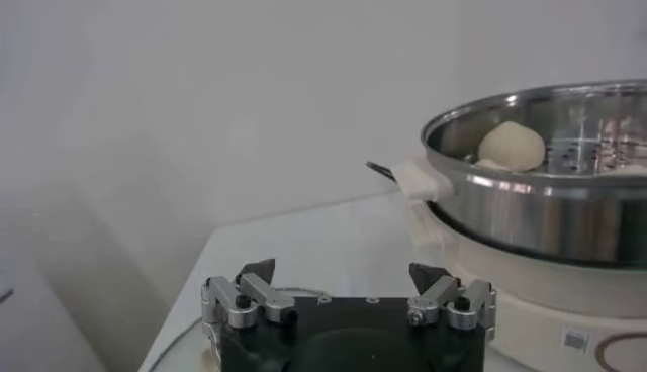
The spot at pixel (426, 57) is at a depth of 627 mm.
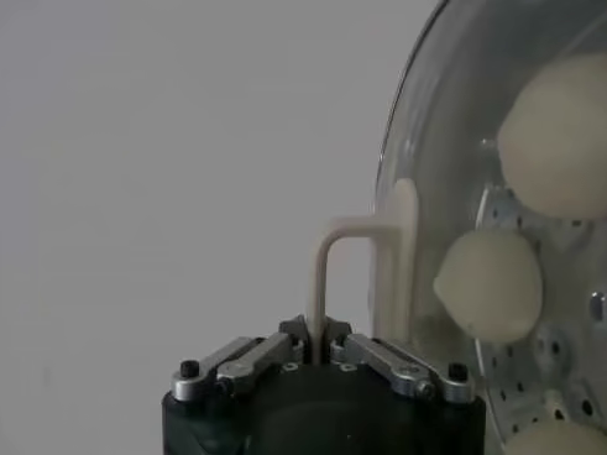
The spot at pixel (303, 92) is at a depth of 485 mm.
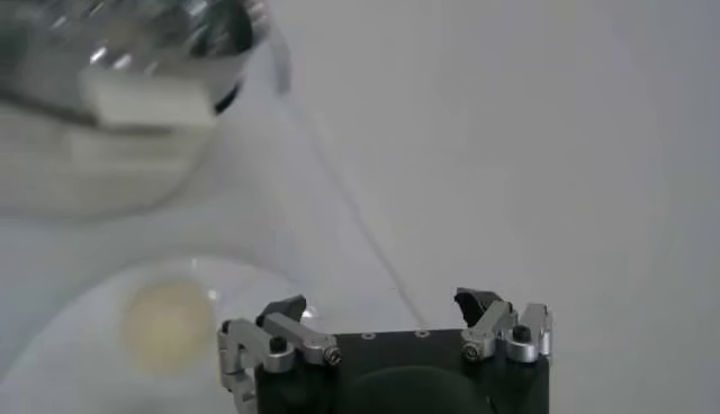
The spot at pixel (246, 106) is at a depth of 657 mm.
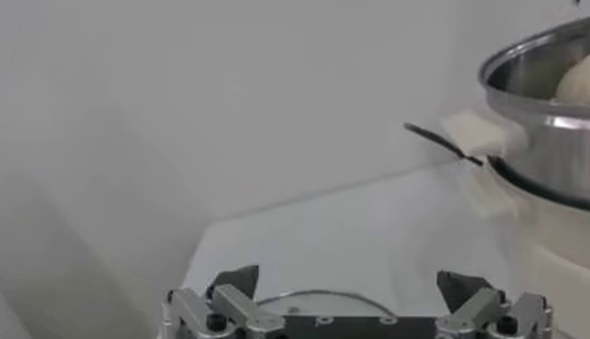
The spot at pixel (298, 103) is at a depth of 704 mm.
